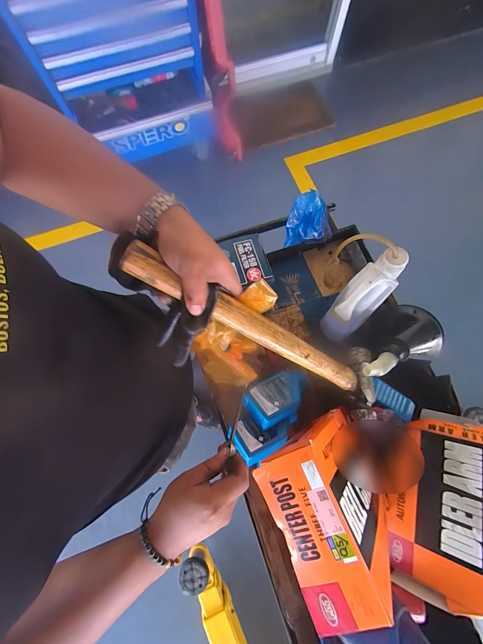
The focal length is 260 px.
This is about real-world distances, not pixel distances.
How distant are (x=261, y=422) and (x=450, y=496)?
1.079 feet

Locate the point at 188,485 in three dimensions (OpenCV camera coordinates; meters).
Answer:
(-0.063, 0.196, 0.316)

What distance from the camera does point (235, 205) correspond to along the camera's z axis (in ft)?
6.24

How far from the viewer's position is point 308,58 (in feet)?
6.13

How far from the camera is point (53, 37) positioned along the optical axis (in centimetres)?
99.1

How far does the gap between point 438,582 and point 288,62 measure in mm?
2690

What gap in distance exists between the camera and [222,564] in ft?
3.88

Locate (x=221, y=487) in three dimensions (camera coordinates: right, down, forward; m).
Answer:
(-0.023, 0.192, 0.306)

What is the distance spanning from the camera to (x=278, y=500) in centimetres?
33.6

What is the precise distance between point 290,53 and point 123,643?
3436 mm

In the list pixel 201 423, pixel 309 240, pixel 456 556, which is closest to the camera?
pixel 456 556

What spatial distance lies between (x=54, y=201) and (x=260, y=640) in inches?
68.44

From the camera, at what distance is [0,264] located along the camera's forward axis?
17.9 cm

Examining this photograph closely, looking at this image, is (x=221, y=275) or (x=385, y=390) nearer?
(x=221, y=275)

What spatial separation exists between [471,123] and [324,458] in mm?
2302

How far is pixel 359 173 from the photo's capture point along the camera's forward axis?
174.9cm

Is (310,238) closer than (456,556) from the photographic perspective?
No

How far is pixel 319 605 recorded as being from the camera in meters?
0.30

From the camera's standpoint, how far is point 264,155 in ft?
5.57

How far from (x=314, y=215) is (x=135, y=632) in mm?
1784

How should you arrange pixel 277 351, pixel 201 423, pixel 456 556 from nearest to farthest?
pixel 277 351 → pixel 456 556 → pixel 201 423

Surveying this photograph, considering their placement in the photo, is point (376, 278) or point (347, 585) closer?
point (347, 585)

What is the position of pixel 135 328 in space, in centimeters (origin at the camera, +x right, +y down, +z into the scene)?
(-13.3, 0.9, 33.2)
